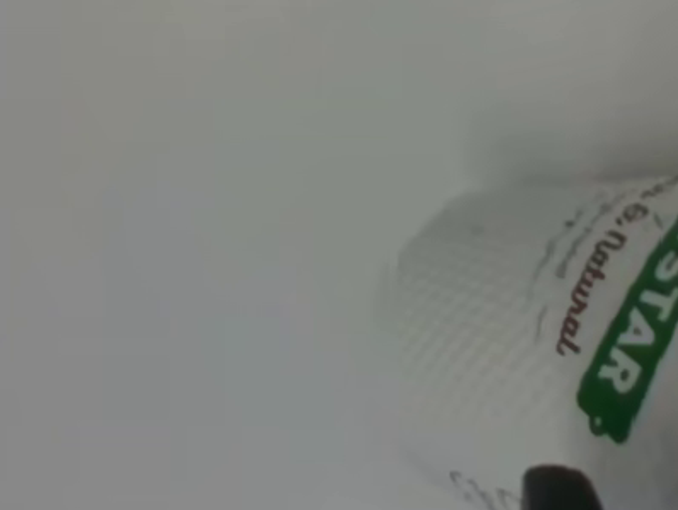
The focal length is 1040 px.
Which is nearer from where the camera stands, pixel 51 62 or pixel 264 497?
pixel 264 497

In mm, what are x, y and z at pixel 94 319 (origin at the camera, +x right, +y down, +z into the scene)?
(-82, 22, 358)

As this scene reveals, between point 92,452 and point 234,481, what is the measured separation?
0.252 feet

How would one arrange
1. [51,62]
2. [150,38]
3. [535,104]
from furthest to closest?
[51,62]
[150,38]
[535,104]

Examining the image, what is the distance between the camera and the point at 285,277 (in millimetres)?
288

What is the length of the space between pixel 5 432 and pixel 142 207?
0.473 feet

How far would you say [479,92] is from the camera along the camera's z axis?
0.760 ft

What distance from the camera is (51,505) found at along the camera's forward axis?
40.6 cm

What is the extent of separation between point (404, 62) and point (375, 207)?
1.45 inches

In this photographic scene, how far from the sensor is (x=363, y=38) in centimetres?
25.2

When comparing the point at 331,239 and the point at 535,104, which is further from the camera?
the point at 331,239

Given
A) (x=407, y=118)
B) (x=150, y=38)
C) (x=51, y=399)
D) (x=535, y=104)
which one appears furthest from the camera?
(x=51, y=399)

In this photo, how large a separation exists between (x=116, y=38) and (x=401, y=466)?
0.497ft

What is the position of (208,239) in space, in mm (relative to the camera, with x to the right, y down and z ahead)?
(-38, -4, 308)

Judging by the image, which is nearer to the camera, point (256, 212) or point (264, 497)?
point (256, 212)

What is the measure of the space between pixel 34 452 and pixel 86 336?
70 millimetres

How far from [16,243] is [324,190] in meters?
0.158

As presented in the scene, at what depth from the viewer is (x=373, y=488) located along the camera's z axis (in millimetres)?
281

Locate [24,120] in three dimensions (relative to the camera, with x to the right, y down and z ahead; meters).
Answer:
(-0.105, -0.045, 0.360)

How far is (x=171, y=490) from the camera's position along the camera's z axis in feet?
1.145

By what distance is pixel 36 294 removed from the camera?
0.380m

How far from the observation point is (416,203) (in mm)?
250

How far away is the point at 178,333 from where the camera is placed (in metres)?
0.327
